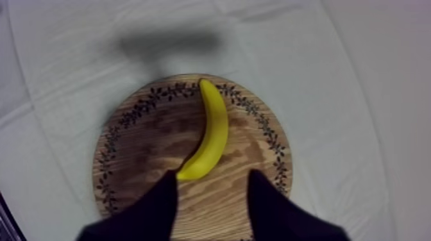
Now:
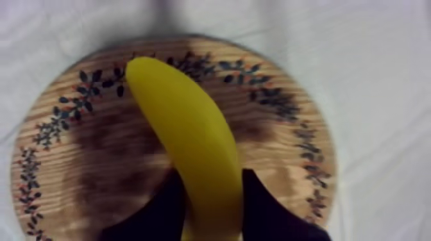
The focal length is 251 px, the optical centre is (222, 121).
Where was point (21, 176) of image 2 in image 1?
[105, 144]
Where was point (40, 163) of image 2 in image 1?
[119, 136]
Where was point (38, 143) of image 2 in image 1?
[121, 124]
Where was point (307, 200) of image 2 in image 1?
[273, 164]
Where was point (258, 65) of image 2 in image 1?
[233, 86]
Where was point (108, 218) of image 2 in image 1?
[154, 173]
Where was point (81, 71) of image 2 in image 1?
[151, 87]
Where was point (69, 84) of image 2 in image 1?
[144, 93]
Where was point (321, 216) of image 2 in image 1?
[285, 177]
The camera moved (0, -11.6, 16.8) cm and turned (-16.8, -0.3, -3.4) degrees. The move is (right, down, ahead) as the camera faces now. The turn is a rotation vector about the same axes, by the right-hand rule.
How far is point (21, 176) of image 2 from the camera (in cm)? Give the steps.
Same point in image 1: (105, 144)
Lens distortion: too large to triangulate
Depth ≈ 15.0 cm
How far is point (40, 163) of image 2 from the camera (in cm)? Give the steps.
Same point in image 1: (119, 136)
Lens distortion: too large to triangulate
Depth ≈ 15.3 cm
